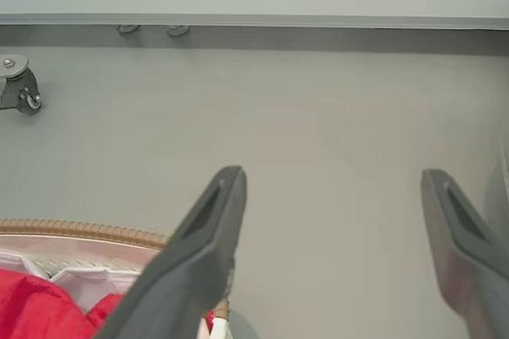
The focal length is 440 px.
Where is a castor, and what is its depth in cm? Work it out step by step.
Position in the image: (19, 93)
Endpoints: (18, 110), (25, 68)
Span in the image = sqrt((25 - 18)**2 + (110 - 68)**2) = 43 px
Real span ~ 6.2 cm
Depth = focal length * real span / span in the image = 440 * 6.2 / 43 = 63.4 cm
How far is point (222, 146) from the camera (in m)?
0.590
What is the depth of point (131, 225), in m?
0.518
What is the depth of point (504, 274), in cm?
7.7
